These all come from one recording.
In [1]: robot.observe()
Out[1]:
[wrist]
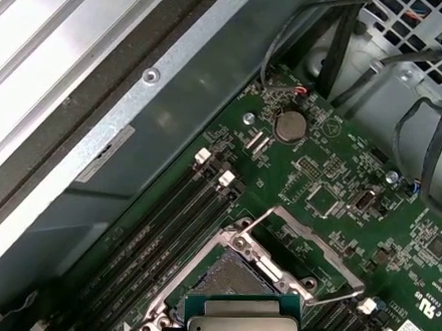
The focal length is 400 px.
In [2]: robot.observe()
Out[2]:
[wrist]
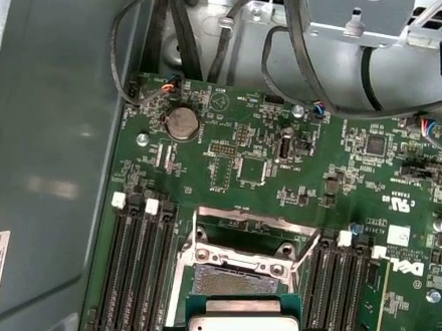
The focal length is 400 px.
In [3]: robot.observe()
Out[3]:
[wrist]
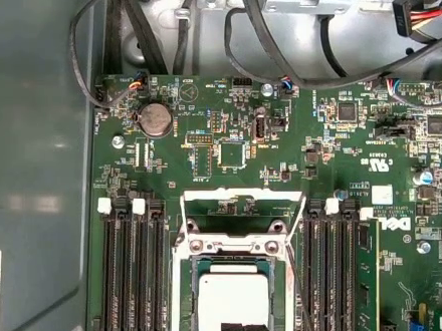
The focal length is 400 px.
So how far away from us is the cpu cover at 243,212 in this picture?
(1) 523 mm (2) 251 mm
2
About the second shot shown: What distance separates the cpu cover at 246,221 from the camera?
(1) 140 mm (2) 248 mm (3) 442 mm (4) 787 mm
2
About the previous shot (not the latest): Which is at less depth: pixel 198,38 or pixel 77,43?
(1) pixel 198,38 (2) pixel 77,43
2
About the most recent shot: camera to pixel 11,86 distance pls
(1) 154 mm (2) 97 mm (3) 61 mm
1
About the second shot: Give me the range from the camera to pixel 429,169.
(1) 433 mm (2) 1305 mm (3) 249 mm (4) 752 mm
3
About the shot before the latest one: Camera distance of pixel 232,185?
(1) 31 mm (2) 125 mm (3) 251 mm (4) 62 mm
3
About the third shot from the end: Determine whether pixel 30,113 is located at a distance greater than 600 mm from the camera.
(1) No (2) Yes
1
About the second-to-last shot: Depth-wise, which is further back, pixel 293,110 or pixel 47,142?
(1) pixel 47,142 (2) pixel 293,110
2
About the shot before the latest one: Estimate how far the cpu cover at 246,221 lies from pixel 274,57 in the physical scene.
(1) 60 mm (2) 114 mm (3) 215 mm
2
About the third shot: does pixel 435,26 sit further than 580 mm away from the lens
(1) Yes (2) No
2
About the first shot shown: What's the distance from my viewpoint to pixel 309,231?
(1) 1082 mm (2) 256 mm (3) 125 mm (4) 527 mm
2
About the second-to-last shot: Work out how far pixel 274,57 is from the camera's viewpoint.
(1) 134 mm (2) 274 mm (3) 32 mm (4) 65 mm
2
